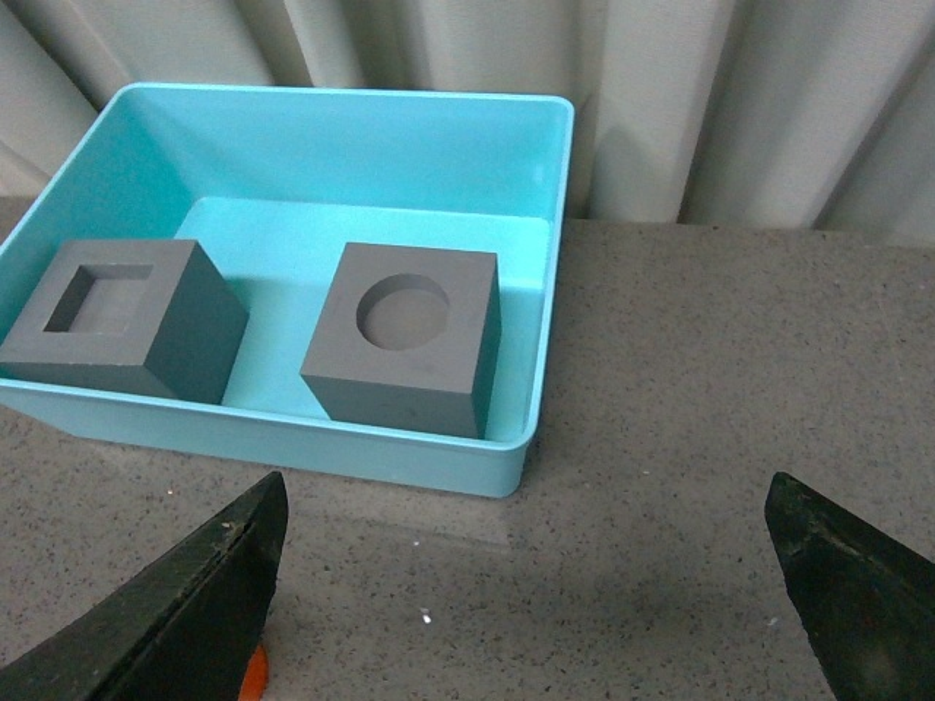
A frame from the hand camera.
Q: Starting from the middle of the photo, should the arm slide left or right to touch the cube at column 124, row 314?
A: Left.
Q: If the gripper moved sideways into the cube at column 124, row 314, which side of the gripper, right or left, would trail behind the contact, as the camera sees it?
A: Right.
